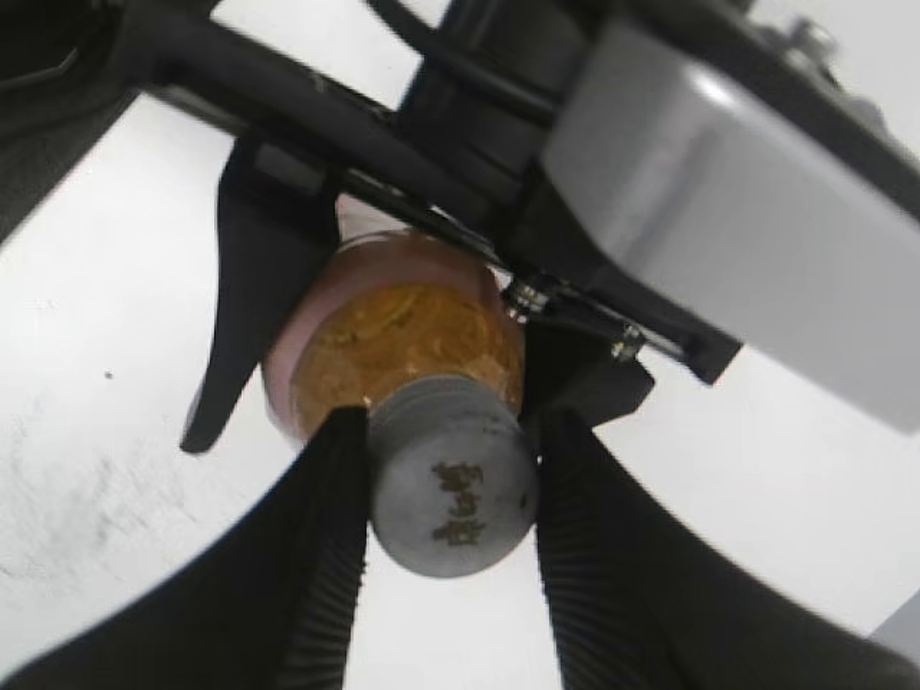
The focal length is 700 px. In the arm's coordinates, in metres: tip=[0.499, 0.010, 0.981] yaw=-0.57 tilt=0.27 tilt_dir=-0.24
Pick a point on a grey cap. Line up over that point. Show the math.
Grey cap: at (453, 482)
Going straight down, the gripper lands at: (457, 466)
Gap right in the picture ≈ -0.003 m
Gap up in the picture ≈ 0.003 m
Picture right, in the arm's axes = (cos(yaw), sin(yaw)) = (cos(-0.57), sin(-0.57)) = (0.842, -0.540)
Picture up, in the arm's axes = (-sin(yaw), cos(yaw)) = (0.540, 0.842)
Move = gap right × picture right + gap up × picture up = -0.003 × (0.842, -0.540) + 0.003 × (0.540, 0.842) = (-0.001, 0.004) m
Goal = tip + move = (0.499, 0.010) + (-0.001, 0.004) = (0.498, 0.014) m
Distance to move = √((-0.001)² + 0.004²) = 0.004 m
Lined up before the move (within 0.02 m)? 0.004 < 0.02, so yes
